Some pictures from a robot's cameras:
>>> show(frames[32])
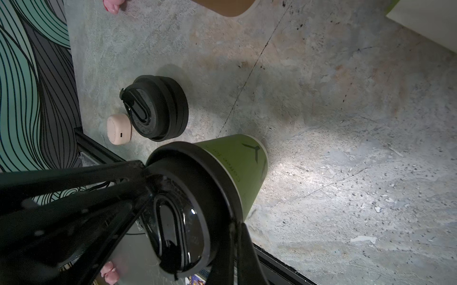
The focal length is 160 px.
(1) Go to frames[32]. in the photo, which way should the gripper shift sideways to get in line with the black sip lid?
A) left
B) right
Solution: A)
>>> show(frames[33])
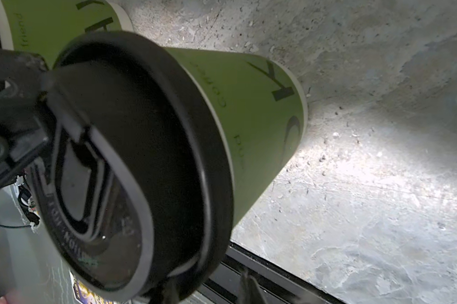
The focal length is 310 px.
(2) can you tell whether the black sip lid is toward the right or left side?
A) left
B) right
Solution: A)
